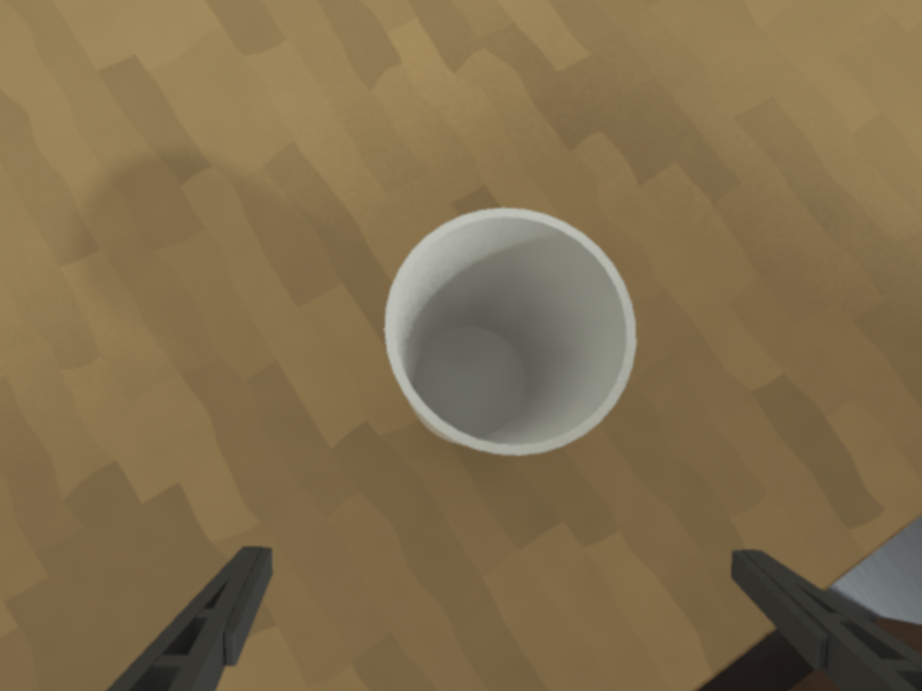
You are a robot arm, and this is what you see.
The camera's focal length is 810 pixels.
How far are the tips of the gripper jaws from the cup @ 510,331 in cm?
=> 21.3 cm
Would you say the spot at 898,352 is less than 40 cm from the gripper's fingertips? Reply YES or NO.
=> YES
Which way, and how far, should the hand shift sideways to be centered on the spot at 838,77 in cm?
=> right: 20.0 cm
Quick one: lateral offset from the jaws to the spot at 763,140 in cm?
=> right: 15.8 cm
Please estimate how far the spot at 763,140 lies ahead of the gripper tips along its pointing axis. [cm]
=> 26.5 cm
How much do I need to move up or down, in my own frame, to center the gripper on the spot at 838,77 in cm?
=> up: 13.7 cm
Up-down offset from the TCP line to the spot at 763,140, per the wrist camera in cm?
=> up: 10.3 cm
